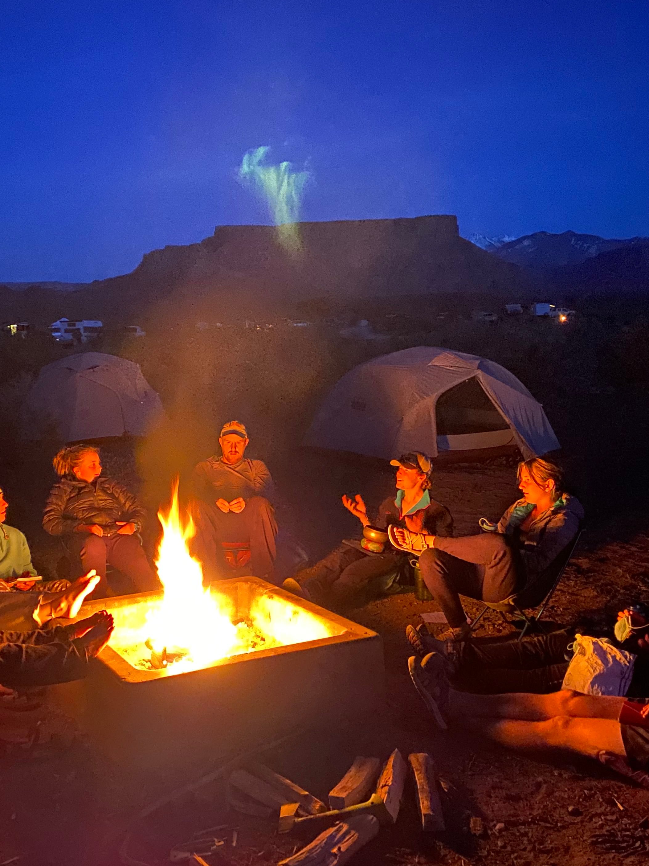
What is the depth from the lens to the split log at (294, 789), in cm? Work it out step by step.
Opposite edges: (251, 763), (321, 811)
True span across the view ≈ 34.5 cm
Span in pixels = √((321 - 251)² + (811 - 763)²) = 85 px
Focal length ≈ 820 px
Depth = focal length · true span / span in pixels = 820 · 34.5 / 85 = 332.8 cm
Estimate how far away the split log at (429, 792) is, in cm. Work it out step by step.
Opposite edges: (419, 752), (435, 831)
True span across the view ≈ 31.9 cm
Span in pixels = √((435 - 419)² + (831 - 752)²) = 81 px
Depth = focal length · true span / span in pixels = 820 · 31.9 / 81 = 322.9 cm
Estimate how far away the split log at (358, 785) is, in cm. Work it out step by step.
Opposite edges: (378, 758), (338, 809)
True span across the view ≈ 26.3 cm
Span in pixels = √((378 - 338)² + (809 - 758)²) = 65 px
Depth = focal length · true span / span in pixels = 820 · 26.3 / 65 = 331.8 cm
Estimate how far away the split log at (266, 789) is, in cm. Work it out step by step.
Opposite edges: (233, 770), (296, 801)
True span across the view ≈ 28.4 cm
Span in pixels = √((296 - 233)² + (801 - 770)²) = 70 px
Depth = focal length · true span / span in pixels = 820 · 28.4 / 70 = 332.7 cm
